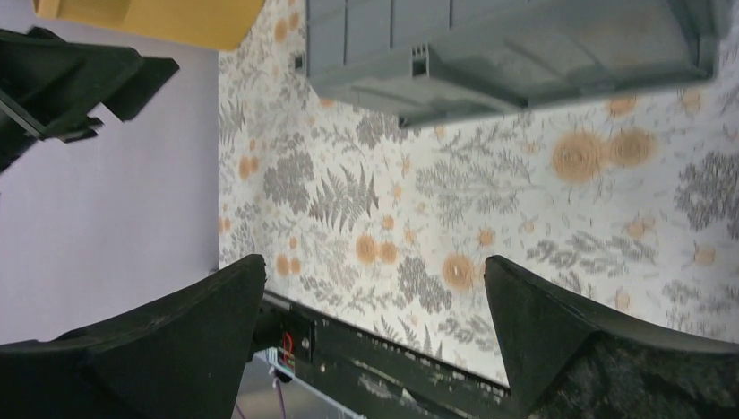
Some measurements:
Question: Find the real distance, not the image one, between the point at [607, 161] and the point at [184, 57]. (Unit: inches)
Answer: ~33.2in

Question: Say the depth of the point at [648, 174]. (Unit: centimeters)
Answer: ~30.7cm

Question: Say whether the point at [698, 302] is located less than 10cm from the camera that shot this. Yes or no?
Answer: No

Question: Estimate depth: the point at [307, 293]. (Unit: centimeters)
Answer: ~63.8cm

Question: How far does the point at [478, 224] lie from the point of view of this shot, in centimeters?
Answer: ~41.5cm

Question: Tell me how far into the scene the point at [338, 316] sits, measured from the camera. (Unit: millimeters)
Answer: ~586mm

